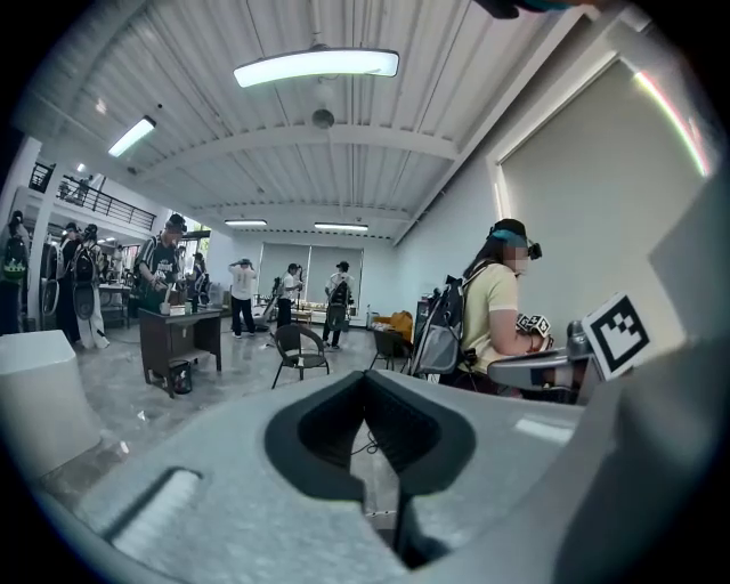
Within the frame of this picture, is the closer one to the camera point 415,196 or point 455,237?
point 455,237

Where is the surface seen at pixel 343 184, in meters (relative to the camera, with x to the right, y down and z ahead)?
(-0.365, -1.764, 2.642)

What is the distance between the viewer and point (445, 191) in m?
2.289

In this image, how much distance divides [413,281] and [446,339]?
3025 mm

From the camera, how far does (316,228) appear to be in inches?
167.18

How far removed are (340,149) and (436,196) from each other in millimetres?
1720

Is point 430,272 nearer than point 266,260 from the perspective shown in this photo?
Yes

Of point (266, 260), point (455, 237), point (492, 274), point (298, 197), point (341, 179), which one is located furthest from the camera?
point (266, 260)

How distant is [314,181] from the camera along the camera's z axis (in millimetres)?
2589

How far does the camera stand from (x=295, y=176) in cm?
242.1

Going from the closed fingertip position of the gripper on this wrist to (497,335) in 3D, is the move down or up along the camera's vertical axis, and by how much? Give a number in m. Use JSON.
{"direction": "down", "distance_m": 0.115}

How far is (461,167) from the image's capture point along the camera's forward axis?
5.927 ft

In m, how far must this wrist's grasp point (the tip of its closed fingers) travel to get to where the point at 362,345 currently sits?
3.568

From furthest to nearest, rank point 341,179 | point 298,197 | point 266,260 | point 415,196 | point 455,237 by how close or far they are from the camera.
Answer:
1. point 266,260
2. point 298,197
3. point 415,196
4. point 341,179
5. point 455,237

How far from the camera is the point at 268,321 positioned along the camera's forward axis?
15.060 ft

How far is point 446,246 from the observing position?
227.1 cm

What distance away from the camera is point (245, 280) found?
2887mm

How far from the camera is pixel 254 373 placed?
5.709 feet

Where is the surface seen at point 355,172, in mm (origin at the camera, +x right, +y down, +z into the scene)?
(-154, -1756, 2324)

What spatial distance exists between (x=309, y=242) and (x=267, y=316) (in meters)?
2.424

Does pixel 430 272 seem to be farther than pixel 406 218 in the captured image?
No

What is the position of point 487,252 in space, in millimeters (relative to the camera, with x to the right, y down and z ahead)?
(551, -160, 671)

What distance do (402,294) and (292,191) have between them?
333.2cm

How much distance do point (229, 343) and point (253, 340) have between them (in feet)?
1.588

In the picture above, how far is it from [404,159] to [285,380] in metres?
3.137

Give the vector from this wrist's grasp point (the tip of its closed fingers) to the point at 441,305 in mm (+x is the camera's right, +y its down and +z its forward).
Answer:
(301, 16, 547)

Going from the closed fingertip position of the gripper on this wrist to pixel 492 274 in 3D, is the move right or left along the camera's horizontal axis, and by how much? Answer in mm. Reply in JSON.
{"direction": "right", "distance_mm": 467}
